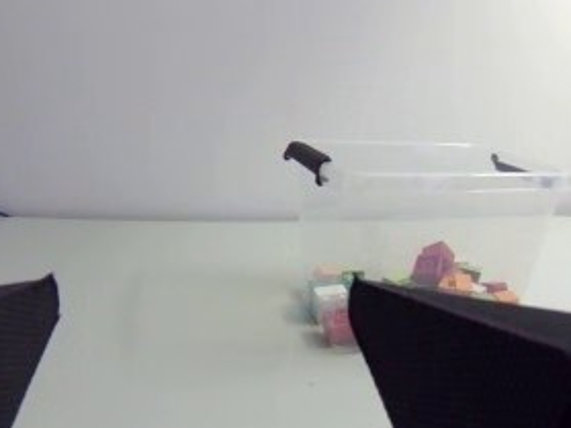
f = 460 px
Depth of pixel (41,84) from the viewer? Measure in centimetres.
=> 67.9 centimetres.
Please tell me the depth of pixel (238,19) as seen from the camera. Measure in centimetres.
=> 71.5 centimetres.
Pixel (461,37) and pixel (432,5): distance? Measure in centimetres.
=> 8.6 centimetres.
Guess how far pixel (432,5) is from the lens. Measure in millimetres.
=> 774 millimetres.
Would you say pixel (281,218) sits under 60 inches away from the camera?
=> Yes.
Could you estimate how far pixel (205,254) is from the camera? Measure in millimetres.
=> 648 millimetres.
